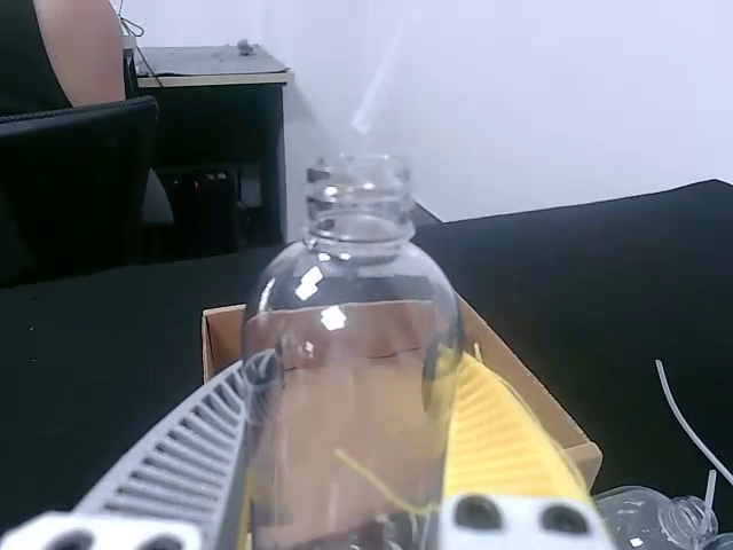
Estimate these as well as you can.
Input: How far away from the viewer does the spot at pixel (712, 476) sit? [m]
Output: Estimated at 0.281 meters.
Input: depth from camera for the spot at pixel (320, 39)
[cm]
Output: Its depth is about 156.5 centimeters.
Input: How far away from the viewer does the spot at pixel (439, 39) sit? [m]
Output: About 1.173 meters.
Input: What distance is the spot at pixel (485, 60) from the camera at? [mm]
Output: 1059 millimeters.
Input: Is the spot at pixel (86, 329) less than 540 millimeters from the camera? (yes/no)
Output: yes
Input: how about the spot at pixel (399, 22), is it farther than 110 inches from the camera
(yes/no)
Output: no
